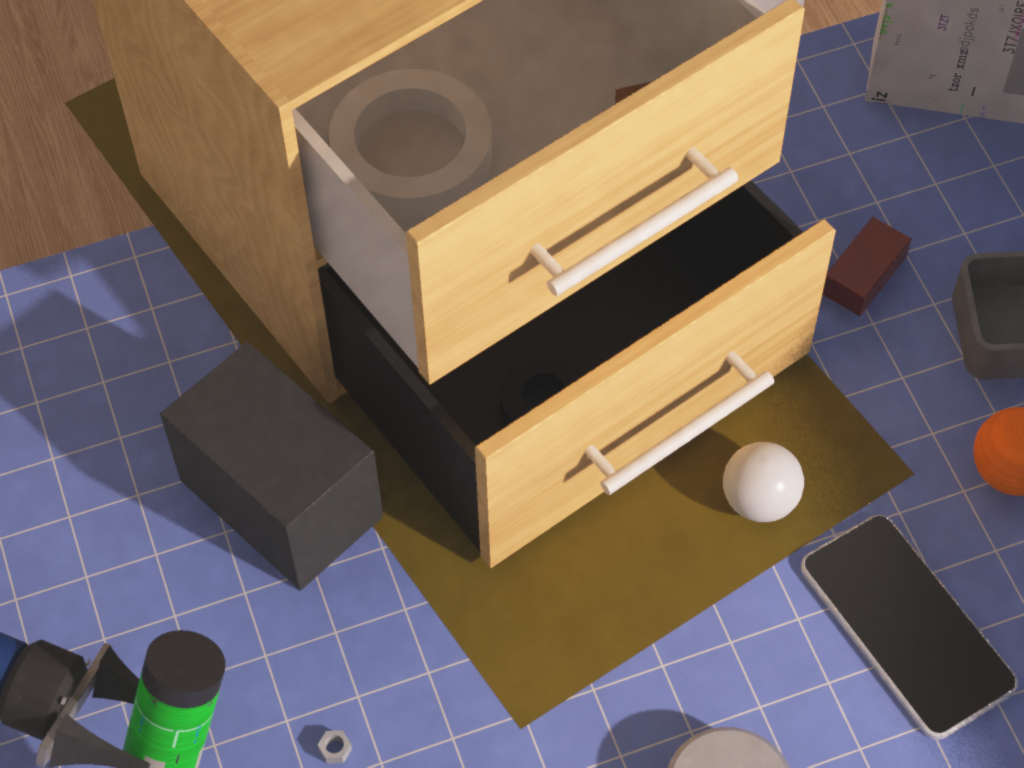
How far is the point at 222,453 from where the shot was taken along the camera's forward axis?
1.399m

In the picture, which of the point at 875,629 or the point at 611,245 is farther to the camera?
the point at 875,629

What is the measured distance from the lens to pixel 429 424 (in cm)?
138.9

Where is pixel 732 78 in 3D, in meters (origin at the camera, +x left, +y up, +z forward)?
(-0.137, 0.190, 1.291)

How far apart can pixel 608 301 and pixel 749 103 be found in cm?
27.3

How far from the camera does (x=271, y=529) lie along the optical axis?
1400 millimetres

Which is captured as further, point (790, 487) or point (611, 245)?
point (790, 487)

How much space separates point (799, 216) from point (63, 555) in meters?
0.616

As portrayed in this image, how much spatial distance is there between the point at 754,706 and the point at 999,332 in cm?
35.9

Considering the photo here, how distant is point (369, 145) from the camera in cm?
142.9

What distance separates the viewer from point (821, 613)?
4.729ft

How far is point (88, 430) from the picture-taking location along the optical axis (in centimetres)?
152.3

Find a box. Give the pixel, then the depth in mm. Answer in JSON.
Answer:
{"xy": [274, 464], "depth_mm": 1394}

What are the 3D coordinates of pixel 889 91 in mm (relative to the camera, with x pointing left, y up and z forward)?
(-302, 234, 1658)

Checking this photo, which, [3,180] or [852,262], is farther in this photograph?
[3,180]

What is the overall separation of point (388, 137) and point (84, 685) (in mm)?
428

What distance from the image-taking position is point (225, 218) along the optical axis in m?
1.490

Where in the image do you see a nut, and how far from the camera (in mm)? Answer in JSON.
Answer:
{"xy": [334, 737], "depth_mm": 1392}

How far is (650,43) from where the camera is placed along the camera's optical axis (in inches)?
57.55
